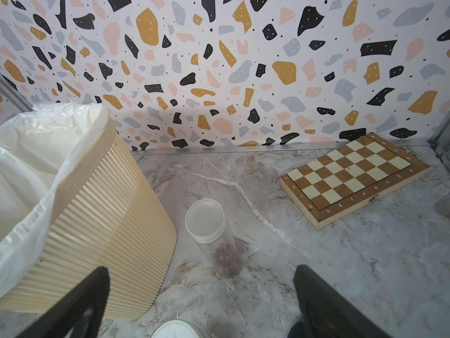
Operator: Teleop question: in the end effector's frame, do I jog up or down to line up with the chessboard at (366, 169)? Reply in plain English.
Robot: For pointing at the chessboard at (366, 169), the required vertical shift in the gripper's frame is down.
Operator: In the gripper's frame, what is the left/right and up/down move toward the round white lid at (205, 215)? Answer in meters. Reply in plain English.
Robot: The in-plane displacement from the gripper axis to the round white lid at (205, 215) amounts to 0.002 m to the right and 0.080 m down.
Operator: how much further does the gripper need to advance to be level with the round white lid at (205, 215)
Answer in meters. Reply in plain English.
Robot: For the fingertips to be even with the round white lid at (205, 215), the arm must advance 0.140 m.
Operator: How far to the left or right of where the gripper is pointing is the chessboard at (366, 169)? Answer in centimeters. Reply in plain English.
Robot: Seen from the wrist camera, the chessboard at (366, 169) is offset from the fingertips by 33.4 cm to the right.
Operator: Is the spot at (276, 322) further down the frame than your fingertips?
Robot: Yes.
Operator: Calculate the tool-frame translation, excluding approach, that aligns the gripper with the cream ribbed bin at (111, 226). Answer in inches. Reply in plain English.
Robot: Aligning the claw with the cream ribbed bin at (111, 226) in the gripper's frame takes 4.7 in to the left and 3.4 in down.
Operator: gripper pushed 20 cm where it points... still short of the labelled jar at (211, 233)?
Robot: no
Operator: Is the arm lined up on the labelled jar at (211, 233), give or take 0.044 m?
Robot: no
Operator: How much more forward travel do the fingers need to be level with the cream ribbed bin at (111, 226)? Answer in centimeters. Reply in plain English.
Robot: Moving straight along its axis, the tool tip reaches the level of the cream ribbed bin at (111, 226) after 12.6 cm.
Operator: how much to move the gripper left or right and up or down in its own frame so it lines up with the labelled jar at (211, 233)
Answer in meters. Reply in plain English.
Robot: To center the labelled jar at (211, 233) on the tool axis, the gripper moves 0.009 m to the right and 0.087 m down.
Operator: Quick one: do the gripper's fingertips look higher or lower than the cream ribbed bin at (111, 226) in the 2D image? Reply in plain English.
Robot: In the 2D image, the gripper's fingertips appear lower than the cream ribbed bin at (111, 226).
